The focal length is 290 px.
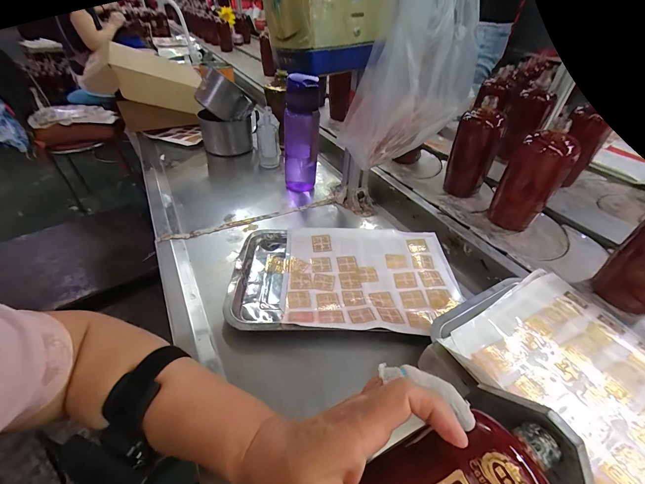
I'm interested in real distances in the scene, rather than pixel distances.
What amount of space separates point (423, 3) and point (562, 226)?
47.3cm

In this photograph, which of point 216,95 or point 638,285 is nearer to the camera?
point 638,285

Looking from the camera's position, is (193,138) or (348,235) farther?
(193,138)

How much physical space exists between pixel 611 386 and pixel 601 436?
2.50 inches

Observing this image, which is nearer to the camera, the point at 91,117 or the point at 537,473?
the point at 537,473

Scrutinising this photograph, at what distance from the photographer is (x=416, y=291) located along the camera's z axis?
0.438 meters

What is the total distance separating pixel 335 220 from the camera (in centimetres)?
59.7

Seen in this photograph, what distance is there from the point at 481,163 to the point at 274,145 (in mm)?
472

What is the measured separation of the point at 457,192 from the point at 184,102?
0.741 metres

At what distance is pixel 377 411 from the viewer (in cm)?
17.6

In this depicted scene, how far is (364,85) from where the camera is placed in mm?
397

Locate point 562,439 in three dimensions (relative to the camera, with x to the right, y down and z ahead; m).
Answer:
(0.161, 0.132, 0.193)

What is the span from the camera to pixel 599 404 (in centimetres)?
28.5

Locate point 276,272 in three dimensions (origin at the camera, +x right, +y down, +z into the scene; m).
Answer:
(-0.074, 0.049, 0.464)

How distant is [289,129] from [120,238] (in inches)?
51.98

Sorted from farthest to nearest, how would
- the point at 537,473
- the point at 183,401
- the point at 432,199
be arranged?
the point at 432,199, the point at 183,401, the point at 537,473

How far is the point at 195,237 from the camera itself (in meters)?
0.520

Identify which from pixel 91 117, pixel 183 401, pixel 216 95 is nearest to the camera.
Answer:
pixel 183 401

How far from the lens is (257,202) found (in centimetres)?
72.7

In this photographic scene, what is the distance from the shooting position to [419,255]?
492 mm

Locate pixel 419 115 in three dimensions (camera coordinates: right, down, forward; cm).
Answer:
(13.1, -17.1, 39.1)

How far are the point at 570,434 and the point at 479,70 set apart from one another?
1513mm

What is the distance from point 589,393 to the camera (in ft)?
0.960
